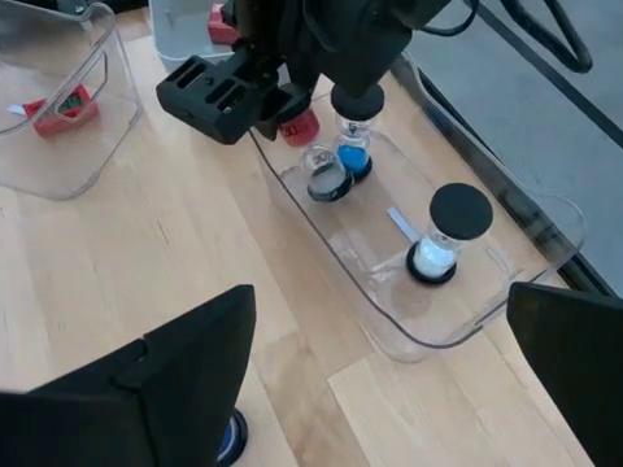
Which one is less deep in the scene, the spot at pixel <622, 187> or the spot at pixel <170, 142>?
It looks like the spot at pixel <170, 142> is nearer.
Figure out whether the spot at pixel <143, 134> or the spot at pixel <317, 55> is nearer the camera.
The spot at pixel <317, 55>.
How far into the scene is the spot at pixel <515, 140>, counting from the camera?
About 1.565 metres from the camera.
